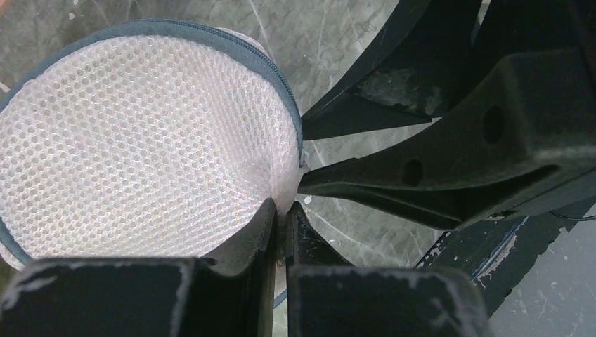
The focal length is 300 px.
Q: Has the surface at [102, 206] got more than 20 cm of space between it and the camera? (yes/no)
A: no
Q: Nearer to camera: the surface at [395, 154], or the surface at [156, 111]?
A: the surface at [395, 154]
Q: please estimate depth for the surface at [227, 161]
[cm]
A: 14.5 cm
